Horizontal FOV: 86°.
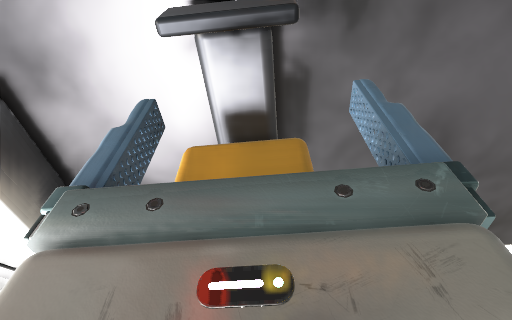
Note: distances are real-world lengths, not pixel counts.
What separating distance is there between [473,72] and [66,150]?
0.35m

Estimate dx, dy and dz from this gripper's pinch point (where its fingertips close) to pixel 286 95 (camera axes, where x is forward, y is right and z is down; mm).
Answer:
(62, 26, -20)

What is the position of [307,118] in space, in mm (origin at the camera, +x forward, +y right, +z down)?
(236, 44, -36)

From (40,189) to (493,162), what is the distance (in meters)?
0.43

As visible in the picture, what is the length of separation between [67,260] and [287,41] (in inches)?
7.21

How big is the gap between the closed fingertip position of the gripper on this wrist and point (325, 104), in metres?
0.09

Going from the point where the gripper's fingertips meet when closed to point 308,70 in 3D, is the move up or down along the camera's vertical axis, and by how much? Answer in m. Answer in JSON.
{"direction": "up", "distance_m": 0.036}

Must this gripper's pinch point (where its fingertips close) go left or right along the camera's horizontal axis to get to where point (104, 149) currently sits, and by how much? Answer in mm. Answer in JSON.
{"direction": "left", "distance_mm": 65}

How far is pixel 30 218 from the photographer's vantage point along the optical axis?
0.768 feet

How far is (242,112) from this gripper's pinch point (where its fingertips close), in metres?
0.04

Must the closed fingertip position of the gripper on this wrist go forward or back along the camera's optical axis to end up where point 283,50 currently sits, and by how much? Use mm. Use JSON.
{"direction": "forward", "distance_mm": 39}

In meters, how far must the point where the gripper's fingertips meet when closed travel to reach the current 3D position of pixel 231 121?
0.04

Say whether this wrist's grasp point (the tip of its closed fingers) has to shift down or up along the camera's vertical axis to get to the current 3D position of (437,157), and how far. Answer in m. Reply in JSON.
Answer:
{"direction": "down", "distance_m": 0.031}

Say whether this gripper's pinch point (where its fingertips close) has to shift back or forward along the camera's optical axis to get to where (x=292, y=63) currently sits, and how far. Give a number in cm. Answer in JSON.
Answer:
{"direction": "forward", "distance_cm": 4.5}

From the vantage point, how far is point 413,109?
23.2 centimetres

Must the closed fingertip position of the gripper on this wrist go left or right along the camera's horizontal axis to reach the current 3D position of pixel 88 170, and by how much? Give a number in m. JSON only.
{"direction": "left", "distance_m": 0.065}

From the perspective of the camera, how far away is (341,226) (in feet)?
0.21

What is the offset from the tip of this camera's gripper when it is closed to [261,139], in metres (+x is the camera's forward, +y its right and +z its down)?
(0.049, 0.005, 0.017)

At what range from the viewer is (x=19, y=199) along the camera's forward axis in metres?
0.23

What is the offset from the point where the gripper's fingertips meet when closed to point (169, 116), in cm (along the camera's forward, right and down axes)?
(7.3, -7.2, -0.5)
